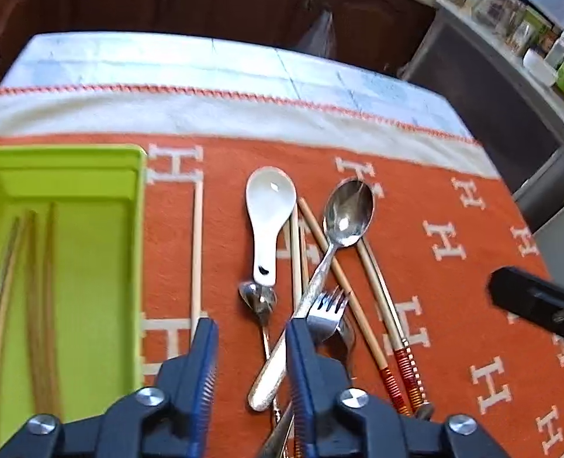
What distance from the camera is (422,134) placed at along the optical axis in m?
0.448

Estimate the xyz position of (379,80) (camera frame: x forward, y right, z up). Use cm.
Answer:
(51.3, 15.4, 23.0)

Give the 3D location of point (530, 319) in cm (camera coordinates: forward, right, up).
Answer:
(11.7, 10.2, -3.5)

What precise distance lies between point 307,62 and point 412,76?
72.4 cm

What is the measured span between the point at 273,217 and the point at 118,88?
0.677 feet

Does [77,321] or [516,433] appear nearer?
[77,321]

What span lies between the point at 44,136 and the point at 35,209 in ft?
0.271

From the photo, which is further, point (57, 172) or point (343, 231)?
point (343, 231)

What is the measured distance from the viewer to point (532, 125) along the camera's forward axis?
674 millimetres

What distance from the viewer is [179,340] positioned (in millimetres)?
203

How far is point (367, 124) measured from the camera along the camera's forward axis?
0.408 meters

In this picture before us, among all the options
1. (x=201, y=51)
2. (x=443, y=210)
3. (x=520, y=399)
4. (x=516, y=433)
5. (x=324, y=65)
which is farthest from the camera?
(x=324, y=65)

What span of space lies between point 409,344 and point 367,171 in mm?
176

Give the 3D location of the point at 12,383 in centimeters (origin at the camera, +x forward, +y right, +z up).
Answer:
(14.8, -15.1, -8.8)

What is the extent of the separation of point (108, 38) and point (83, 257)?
32.3 centimetres

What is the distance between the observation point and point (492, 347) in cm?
28.2

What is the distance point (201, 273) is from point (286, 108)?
22.0cm

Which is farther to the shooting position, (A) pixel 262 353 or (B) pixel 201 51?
(B) pixel 201 51

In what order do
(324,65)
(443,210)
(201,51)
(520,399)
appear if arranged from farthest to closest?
(324,65)
(201,51)
(443,210)
(520,399)

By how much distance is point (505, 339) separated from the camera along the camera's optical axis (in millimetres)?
293

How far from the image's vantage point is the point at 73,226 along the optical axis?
0.713 feet

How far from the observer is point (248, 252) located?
25.5 centimetres

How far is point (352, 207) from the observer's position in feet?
0.950
